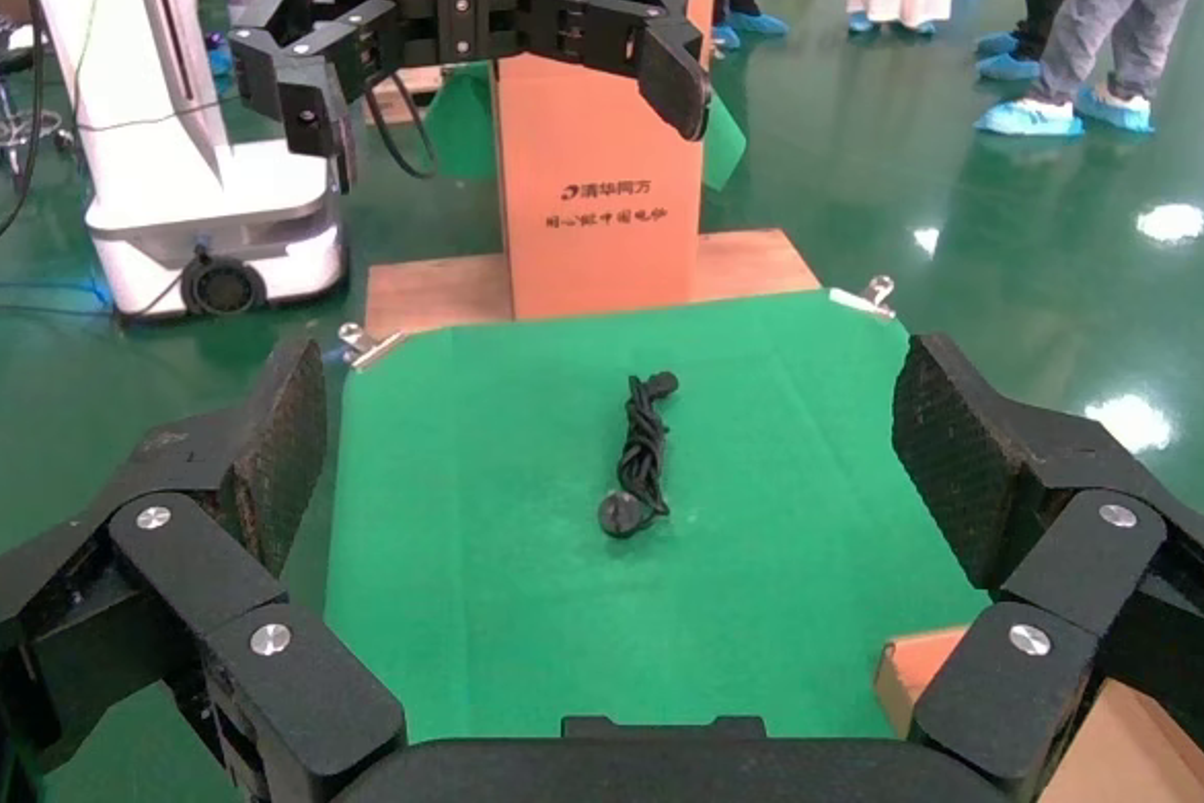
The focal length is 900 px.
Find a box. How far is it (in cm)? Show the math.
Location: (598, 167)
Edges: (502, 188), (701, 176)
Size in the image = √((701 - 502)² + (188 - 176)²) = 199 px
True size ≈ 36.2 cm
Depth = focal length × true size / size in the image = 900 × 36.2 / 199 = 163.7 cm
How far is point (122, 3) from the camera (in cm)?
167.7
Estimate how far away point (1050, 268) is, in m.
2.067
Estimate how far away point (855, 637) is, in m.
0.646
